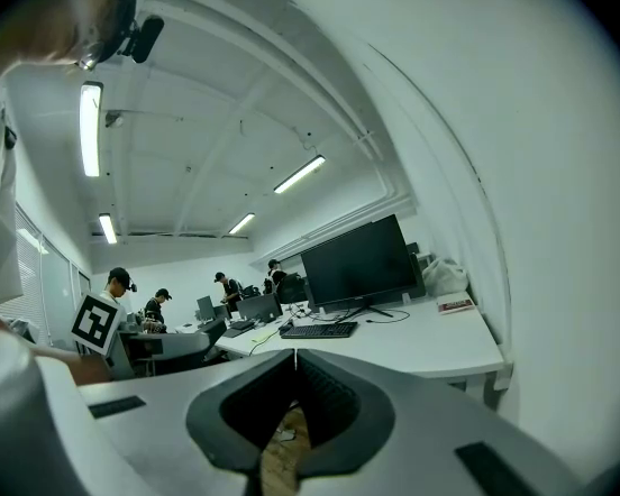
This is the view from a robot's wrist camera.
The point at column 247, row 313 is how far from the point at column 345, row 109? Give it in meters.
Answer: About 2.7 metres.
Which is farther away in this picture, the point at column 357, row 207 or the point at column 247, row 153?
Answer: Looks like the point at column 357, row 207.
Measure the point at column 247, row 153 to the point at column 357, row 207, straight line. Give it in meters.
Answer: About 2.3 metres.
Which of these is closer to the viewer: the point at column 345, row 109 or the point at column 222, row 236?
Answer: That would be the point at column 345, row 109.
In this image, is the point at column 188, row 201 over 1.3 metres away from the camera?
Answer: yep
